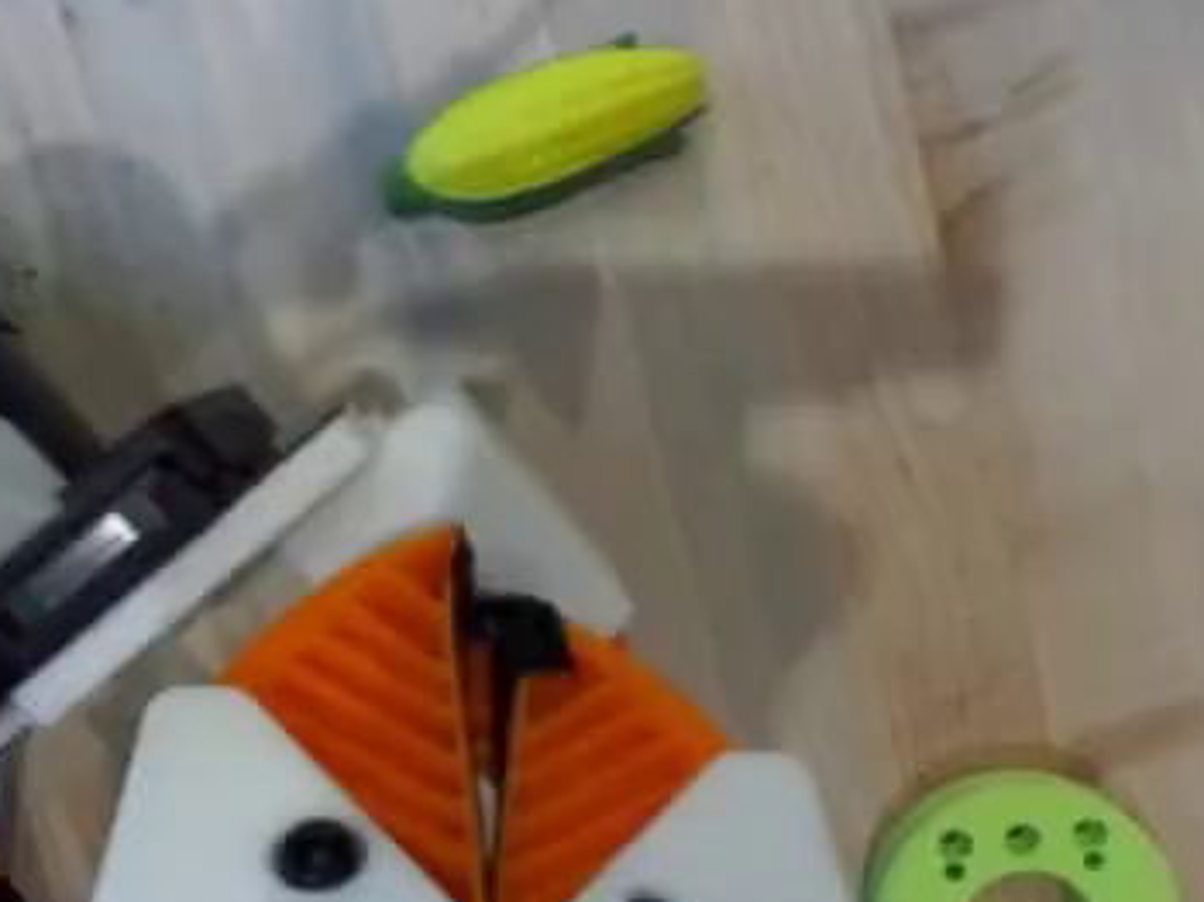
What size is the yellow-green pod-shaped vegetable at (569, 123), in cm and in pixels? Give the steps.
Actual size ≈ 9.3 cm
Edge pixels: (385, 197), (701, 70)
Size in the image = √((701 - 385)² + (197 - 70)²) = 341 px
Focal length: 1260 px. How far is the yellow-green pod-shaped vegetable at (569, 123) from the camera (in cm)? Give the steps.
Distance = focal length · actual size / size in the image = 1260 · 9.3 / 341 = 34.4 cm
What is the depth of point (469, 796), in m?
0.156
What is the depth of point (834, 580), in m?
0.383
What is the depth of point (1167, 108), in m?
0.351
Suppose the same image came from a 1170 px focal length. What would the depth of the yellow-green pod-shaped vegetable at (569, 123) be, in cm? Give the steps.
Distance = focal length · actual size / size in the image = 1170 · 9.3 / 341 = 31.9 cm
